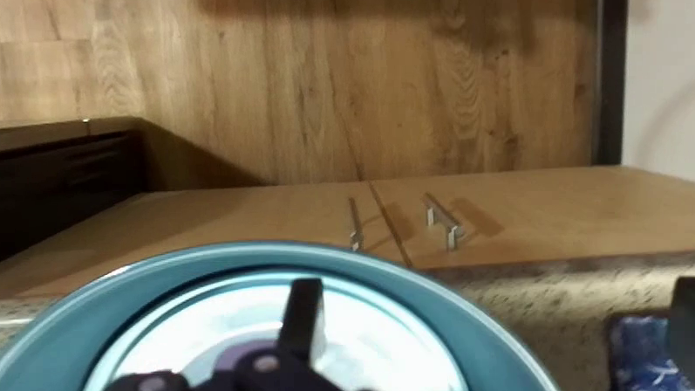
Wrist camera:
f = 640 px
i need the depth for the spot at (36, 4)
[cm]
118.1 cm or so.
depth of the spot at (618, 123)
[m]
About 1.182 m.
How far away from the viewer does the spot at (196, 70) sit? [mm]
The spot at (196, 70) sits about 1208 mm away.
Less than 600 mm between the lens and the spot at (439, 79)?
No.
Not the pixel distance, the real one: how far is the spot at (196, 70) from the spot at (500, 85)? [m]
roughly 0.573 m
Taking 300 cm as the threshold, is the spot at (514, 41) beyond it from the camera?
No.
